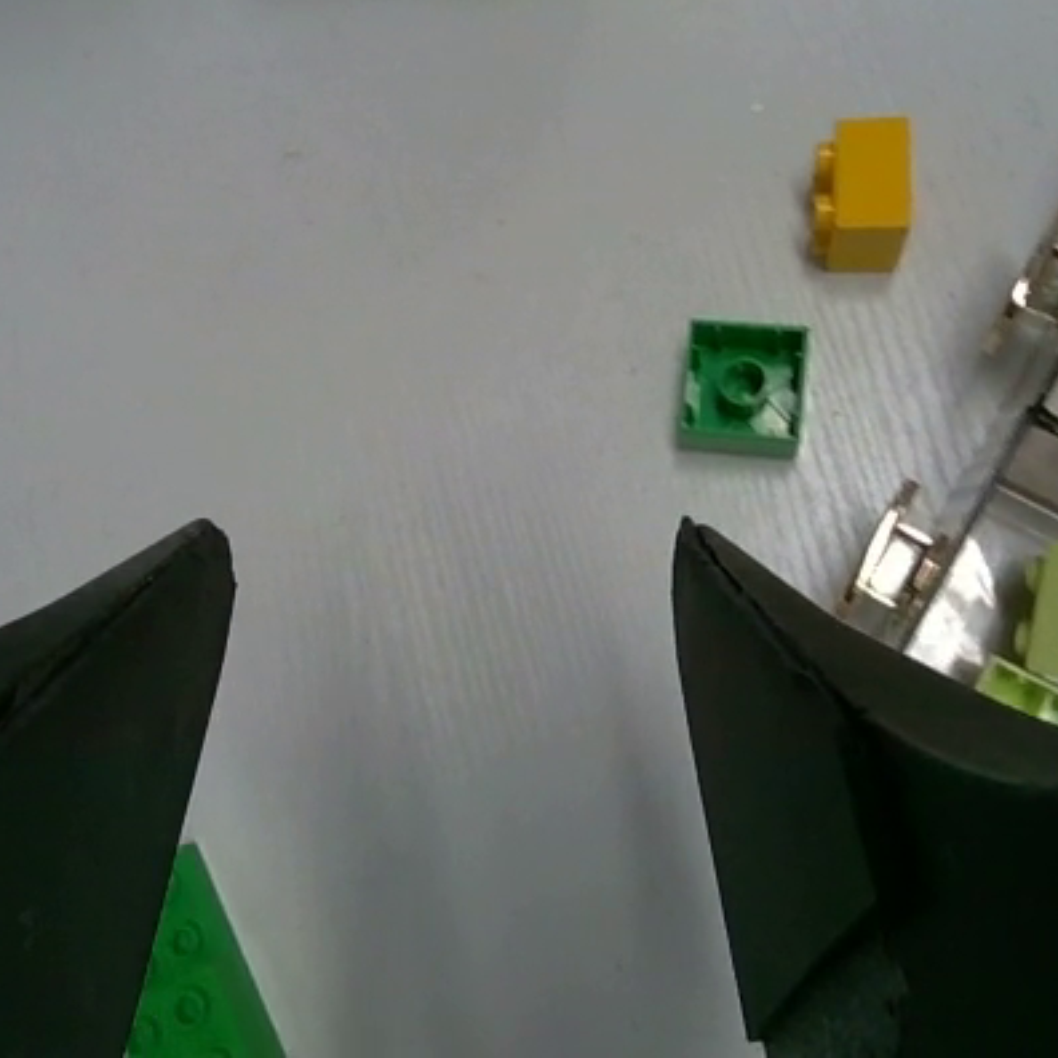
- Locate a green lego and estimate the distance from the camera (inches).
- x=744, y=388, 11 inches
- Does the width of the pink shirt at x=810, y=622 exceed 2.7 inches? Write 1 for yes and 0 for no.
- Pink shirt not visible
- camera to the yellow lego at x=864, y=193 distance pls
No need to be exact.
- Approx. 11 inches
